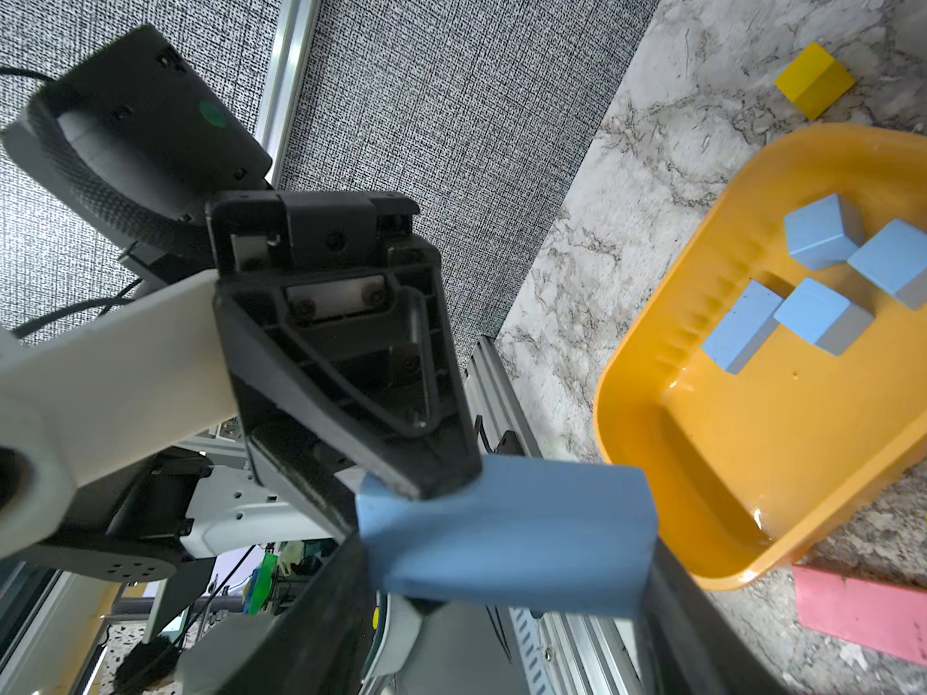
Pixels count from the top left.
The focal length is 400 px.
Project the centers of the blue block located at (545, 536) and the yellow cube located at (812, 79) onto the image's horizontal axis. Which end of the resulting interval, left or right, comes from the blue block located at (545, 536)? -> Left.
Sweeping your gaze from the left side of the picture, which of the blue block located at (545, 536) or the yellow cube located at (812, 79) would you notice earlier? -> The blue block.
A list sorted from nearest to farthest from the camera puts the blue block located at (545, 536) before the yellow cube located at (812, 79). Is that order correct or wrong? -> Correct.
